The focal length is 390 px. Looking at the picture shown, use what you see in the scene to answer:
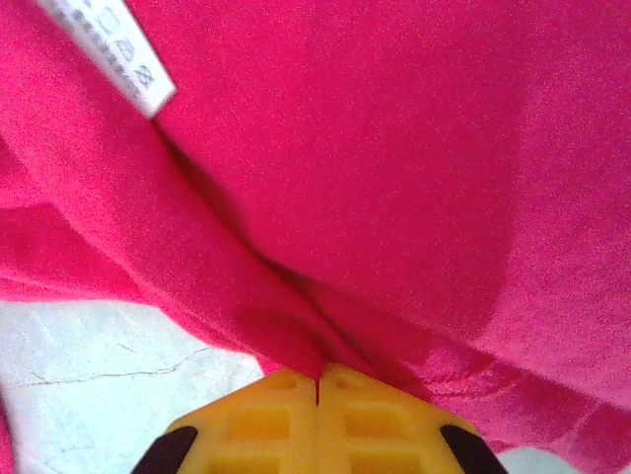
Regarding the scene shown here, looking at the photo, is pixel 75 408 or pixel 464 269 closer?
pixel 464 269

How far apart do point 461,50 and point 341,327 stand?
6.3 centimetres

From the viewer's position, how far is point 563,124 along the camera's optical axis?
71 millimetres

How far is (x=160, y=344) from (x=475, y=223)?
97 mm

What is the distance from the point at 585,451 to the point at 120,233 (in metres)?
0.115

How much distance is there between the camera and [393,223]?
8.3 centimetres

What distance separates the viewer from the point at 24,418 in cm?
15.0

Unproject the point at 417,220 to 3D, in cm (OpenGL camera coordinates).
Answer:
(2.3, 0.4, -8.2)

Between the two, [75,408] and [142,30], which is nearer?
[142,30]

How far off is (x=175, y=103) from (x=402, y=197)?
0.053 m

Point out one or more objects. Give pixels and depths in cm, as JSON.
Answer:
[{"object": "small white label", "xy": [109, 44], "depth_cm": 8.1}, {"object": "t-shirt", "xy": [394, 148], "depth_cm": 7.9}]

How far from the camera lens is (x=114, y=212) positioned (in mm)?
83

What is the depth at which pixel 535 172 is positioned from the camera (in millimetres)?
75

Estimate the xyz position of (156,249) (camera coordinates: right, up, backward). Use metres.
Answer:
(-0.034, -0.002, -0.084)

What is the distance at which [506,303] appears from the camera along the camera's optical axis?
0.082 meters

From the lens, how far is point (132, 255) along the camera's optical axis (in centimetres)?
8.5

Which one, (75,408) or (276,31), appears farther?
(75,408)

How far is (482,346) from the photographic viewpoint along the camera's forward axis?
0.282ft
